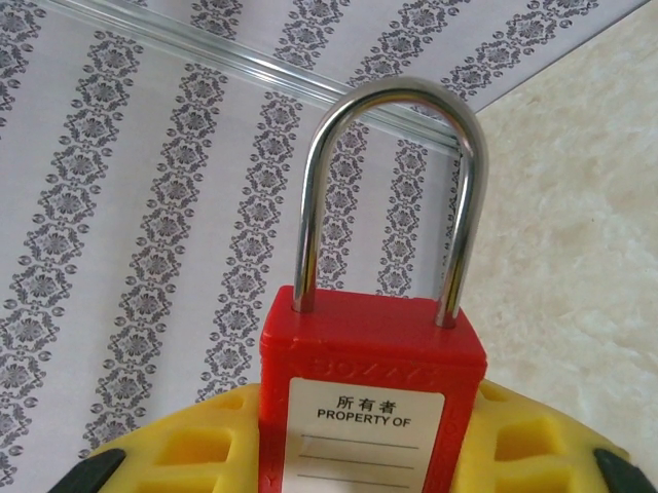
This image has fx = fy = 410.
1. Please tell me the depth of pixel [58, 180] as seen from the camera. I need it in cm. Answer in JSON.
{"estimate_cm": 57.2}
2. What depth does the camera see the red padlock located at [370, 385] at (cm)? Answer in JSON.
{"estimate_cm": 6.8}
3. I need the depth offset of pixel [99, 102] relative to pixel [614, 166], please. I need it in cm. Answer in JSON.
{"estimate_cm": 14.4}
4. Report the depth value at pixel [507, 183]. I need it in cm. Answer in JSON.
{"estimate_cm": 62.3}
5. distance from camera to pixel [138, 263] (cm)? Answer in JSON.
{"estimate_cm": 59.7}
